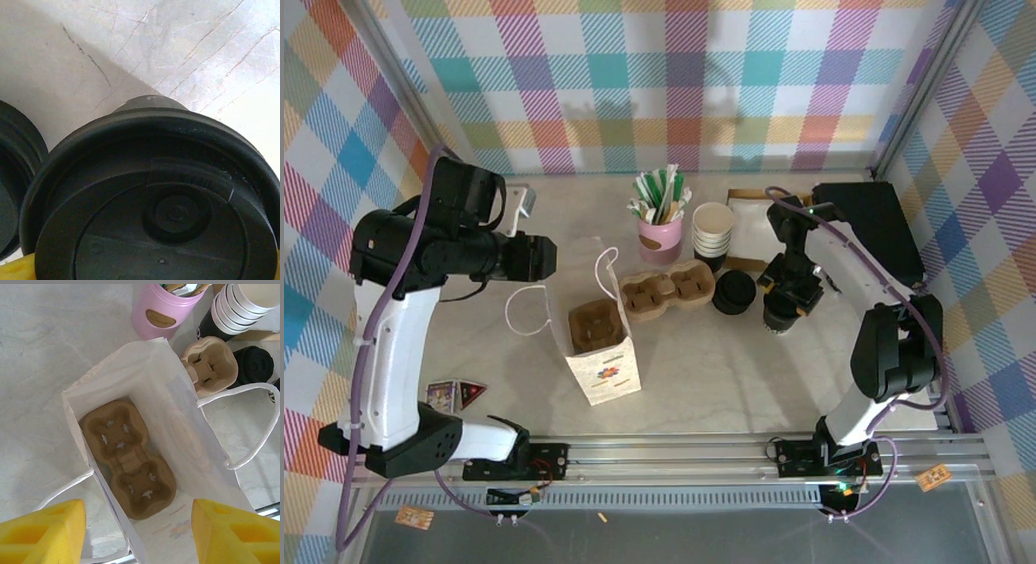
Prompt: I need the distance from the fingertips to the coffee at column 163, row 234. [centimetres] Tell me briefly.
Response: roughly 2.1 centimetres

